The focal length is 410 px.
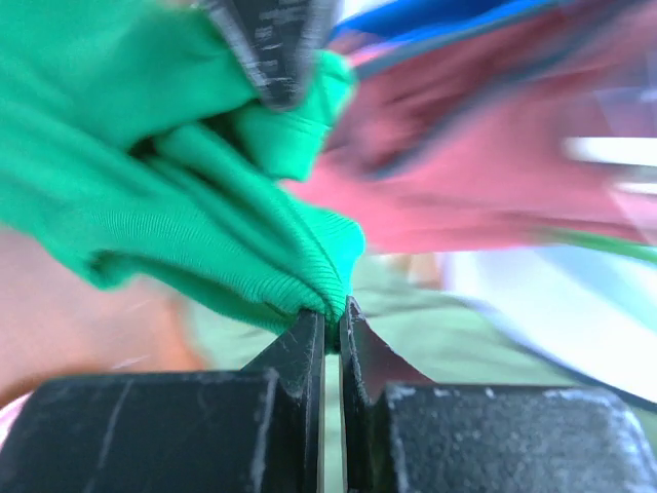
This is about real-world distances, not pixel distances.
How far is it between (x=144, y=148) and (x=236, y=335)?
0.32 metres

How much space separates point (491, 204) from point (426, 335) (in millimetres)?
152

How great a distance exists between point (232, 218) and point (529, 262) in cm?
63.5

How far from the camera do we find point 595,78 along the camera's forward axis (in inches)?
9.95

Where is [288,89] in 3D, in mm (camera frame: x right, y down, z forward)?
(-15, -52, 129)

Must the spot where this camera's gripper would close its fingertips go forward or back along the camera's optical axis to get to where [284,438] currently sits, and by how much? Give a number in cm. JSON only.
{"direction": "back", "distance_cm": 10.4}

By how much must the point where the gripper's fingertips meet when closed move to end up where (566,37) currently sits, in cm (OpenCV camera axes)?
(14.2, -14.9, 9.4)

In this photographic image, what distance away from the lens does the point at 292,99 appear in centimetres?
13.2

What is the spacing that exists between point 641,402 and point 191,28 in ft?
1.47

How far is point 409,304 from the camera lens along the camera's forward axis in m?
0.44

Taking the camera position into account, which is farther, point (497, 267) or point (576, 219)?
point (497, 267)

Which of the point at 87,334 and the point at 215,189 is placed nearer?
the point at 215,189

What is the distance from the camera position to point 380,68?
319 mm

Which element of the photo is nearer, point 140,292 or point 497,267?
point 140,292

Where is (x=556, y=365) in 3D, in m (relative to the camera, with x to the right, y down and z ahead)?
(0.218, 0.111, 0.397)

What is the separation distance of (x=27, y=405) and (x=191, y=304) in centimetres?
41.1

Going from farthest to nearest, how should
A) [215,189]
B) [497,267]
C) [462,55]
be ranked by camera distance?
[497,267], [462,55], [215,189]

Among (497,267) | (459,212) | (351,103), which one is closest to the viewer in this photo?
(351,103)

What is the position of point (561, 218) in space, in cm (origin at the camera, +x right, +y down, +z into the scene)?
(22.5, -3.5, 40.2)

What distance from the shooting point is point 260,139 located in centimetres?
14.3

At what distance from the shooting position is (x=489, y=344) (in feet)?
1.39

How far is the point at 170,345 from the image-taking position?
438mm

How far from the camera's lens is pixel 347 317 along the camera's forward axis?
0.11 m

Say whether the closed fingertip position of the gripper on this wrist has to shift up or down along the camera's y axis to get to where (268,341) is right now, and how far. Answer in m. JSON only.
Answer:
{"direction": "down", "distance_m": 0.083}

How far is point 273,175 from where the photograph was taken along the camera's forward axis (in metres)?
0.15

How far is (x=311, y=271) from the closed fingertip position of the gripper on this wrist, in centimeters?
2.7

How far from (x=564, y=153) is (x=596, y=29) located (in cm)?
12.2
